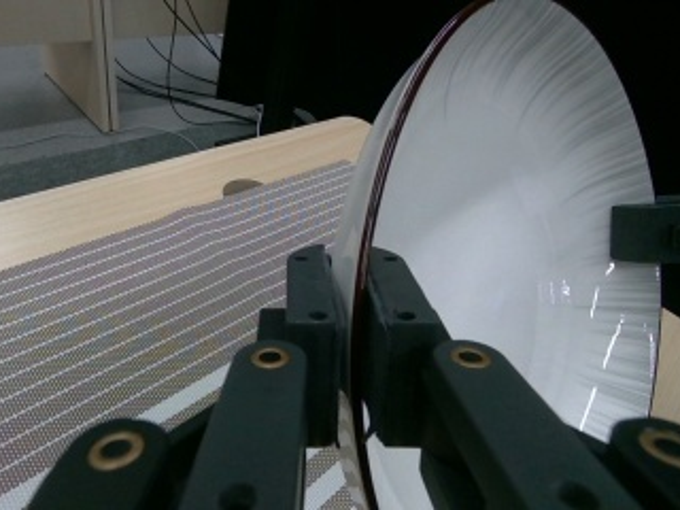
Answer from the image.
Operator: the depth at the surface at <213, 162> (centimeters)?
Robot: I'd say 47.0 cm.
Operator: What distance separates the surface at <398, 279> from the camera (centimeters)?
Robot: It's 9.3 cm away.
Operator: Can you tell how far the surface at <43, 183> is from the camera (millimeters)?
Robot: Close to 1330 mm.
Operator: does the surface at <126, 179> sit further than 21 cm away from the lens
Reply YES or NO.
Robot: YES
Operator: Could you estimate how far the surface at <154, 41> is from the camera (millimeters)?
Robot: Approximately 2113 mm.
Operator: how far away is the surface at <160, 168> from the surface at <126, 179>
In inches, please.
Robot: My estimate is 1.4 in.
